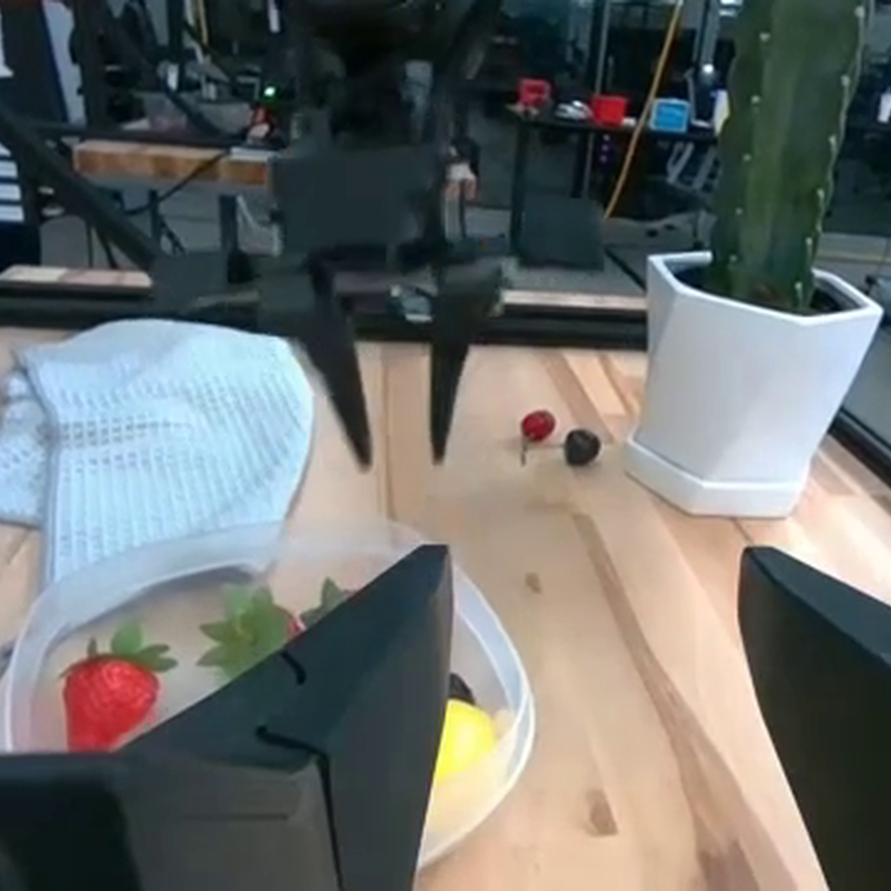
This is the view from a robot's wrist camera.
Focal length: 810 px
the white pot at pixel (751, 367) vs the strawberry at pixel (112, 679) nearest fingers:
strawberry
the yellow lemon distance along gripper axis (cm):
11.1
the yellow lemon lateral position vs fingertips (cm):
left 3.3
